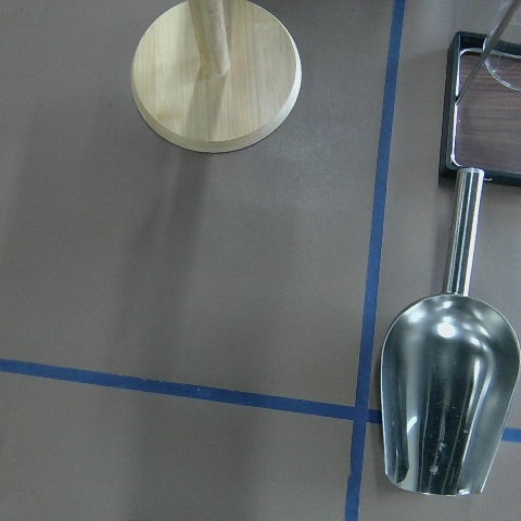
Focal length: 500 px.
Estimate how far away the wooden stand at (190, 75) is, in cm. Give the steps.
Physical span ≈ 14.9 cm
Edge pixels: (131, 75), (301, 75)
Apparent span = 301 - 131 = 170 px
Distance = focal length × physical span / apparent span = 500 × 14.9 / 170 = 43.8 cm
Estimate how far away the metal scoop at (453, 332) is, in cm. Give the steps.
Physical span ≈ 8.6 cm
Edge pixels: (398, 317), (519, 350)
Apparent span = √((519 - 398)² + (350 - 317)²) = 125 px
Distance = focal length × physical span / apparent span = 500 × 8.6 / 125 = 34.4 cm
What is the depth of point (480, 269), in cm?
41.0
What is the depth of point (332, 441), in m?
0.381
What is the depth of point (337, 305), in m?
0.405
